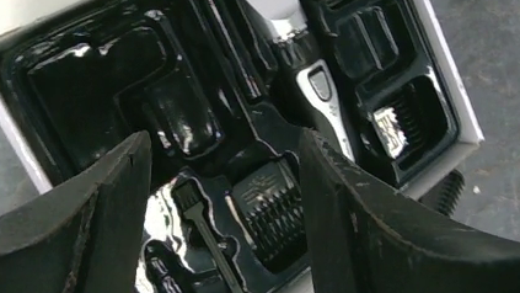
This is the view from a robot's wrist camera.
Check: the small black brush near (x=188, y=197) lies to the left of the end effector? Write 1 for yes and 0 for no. 1
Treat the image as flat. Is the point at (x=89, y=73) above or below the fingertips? above
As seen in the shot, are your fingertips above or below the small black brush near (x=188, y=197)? above
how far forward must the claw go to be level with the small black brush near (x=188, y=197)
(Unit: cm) 3.9 centimetres
